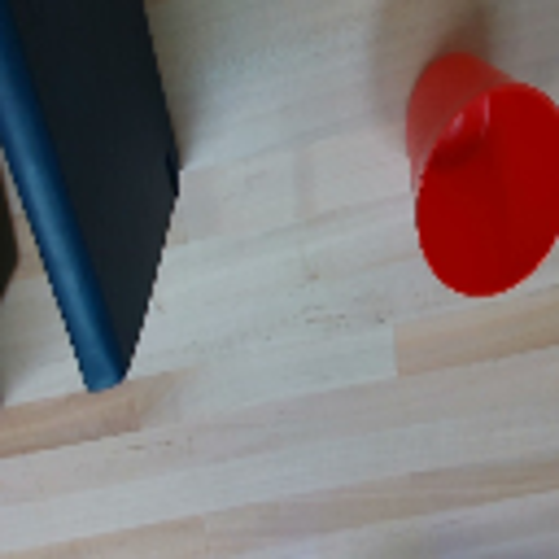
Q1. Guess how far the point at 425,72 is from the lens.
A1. 31.9 cm

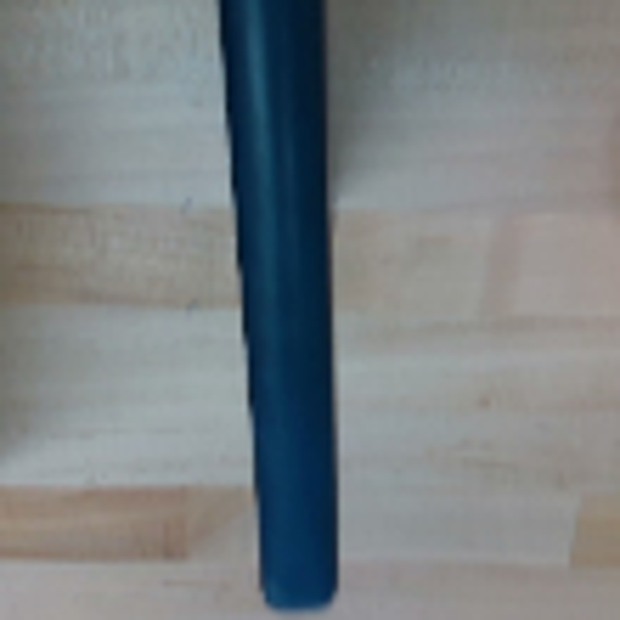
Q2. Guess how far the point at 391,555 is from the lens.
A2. 35.4 cm

